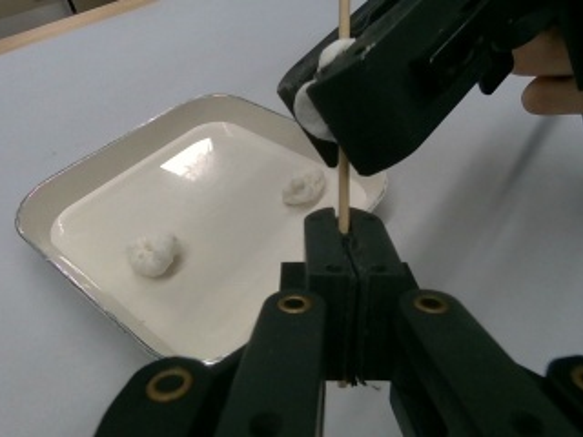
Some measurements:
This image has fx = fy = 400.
Prompt: Work out how far the spot at pixel [130, 294] is from the camera's viewpoint.
Response: 18.4 cm.

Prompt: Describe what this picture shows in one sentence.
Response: A black gripper holds a thin wooden stick upright while a second black gripper pinches soft white lumps around it, with two more white lumps resting in a shallow white tray on a pale table.

Prompt: Range to the white rectangular tray near [79, 188]?
Response: 22.4 cm.

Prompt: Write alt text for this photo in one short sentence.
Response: Two black grippers work with a wooden stick and white lumps beside a white tray.

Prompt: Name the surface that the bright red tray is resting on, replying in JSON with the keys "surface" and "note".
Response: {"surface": "a pale, smooth tabletop", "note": "The tray is white or cream, not bright red."}

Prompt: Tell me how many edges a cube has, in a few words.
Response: Twelve edges.

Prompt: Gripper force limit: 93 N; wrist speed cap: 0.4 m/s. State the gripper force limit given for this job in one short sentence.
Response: The gripper force limit is 93 N.

Prompt: Give me the depth of the spot at pixel [86, 213].
Response: 22.0 cm.

Prompt: depth of the spot at pixel [139, 401]
Response: 5.5 cm.

